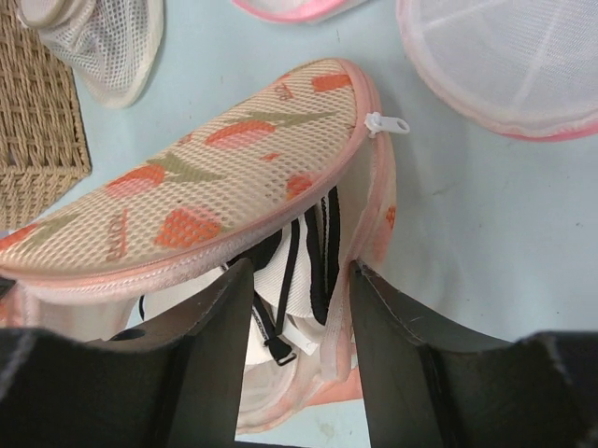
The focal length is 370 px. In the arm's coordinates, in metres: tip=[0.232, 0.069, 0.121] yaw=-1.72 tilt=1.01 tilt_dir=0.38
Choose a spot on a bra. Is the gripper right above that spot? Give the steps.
Bra: pixel (294, 271)
Spot straight below the gripper: (404, 243)
Offset right in the image ≈ -0.047 m
Offset up in the image ≈ -0.015 m
Image right, in the arm's axes = (cos(yaw), sin(yaw)) = (cos(-1.72), sin(-1.72)) = (-0.149, -0.989)
Image up, in the arm's axes = (-sin(yaw), cos(yaw)) = (0.989, -0.149)
Move = offset right × image right + offset up × image up = -0.047 × (-0.149, -0.989) + (-0.015) × (0.989, -0.149) = (-0.008, 0.049) m
Goal = tip + move = (0.232, 0.069) + (-0.008, 0.049) = (0.224, 0.118) m
Length of the move = √((-0.008)² + 0.049²) = 0.050 m
Lined up (within 0.02 m)? 0.050 ≥ 0.02, so no
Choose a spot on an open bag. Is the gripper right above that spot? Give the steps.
Open bag: pixel (225, 178)
Spot straight below the gripper: (404, 243)
Offset right in the image ≈ -0.017 m
Offset up in the image ≈ 0.036 m
Image right, in the arm's axes = (cos(yaw), sin(yaw)) = (cos(-1.72), sin(-1.72)) = (-0.149, -0.989)
Image up, in the arm's axes = (-sin(yaw), cos(yaw)) = (0.989, -0.149)
Move = offset right × image right + offset up × image up = -0.017 × (-0.149, -0.989) + 0.036 × (0.989, -0.149) = (0.038, 0.011) m
Goal = tip + move = (0.232, 0.069) + (0.038, 0.011) = (0.270, 0.080) m
Length of the move = √(0.038² + 0.011²) = 0.040 m
Lined up (within 0.02 m)? 0.040 ≥ 0.02, so no
